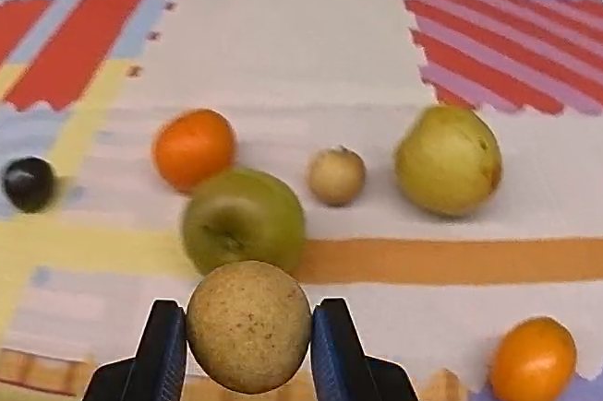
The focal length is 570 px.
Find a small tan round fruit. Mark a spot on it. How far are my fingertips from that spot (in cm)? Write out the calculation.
Where the fingertips would meet: pixel (253, 321), depth: about 12.9 cm
Small tan round fruit: pixel (247, 312), depth: about 11.1 cm
Forward = object depth - fingertip depth = 11.1 - 12.9 = -1.8 cm
Right of the fingertips: about -0.1 cm
Down from the fingertips: about -0.7 cm
Distance = sqrt(forward^2 + right^2 + down^2) = sqrt((-1.8)^2 + (-0.1)^2 + (-0.7)^2) = 1.9 cm
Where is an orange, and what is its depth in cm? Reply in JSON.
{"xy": [534, 363], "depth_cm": 16.9}
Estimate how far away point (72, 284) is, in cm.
24.1
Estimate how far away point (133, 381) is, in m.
0.087
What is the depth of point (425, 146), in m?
0.234
